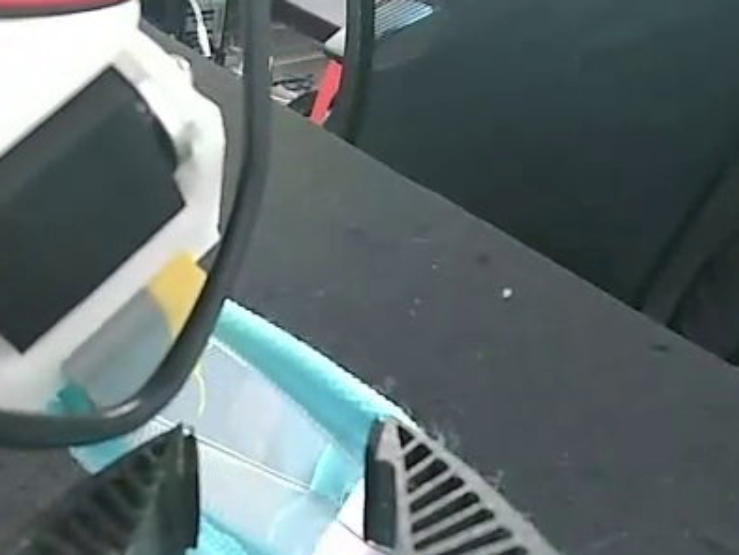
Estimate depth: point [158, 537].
Close to 11.3 centimetres.
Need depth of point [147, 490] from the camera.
Roughly 11.1 centimetres from the viewpoint.
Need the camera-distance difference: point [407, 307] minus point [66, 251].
Point [407, 307] is 27.7 centimetres farther back.
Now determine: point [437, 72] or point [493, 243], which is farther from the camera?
Probably point [437, 72].
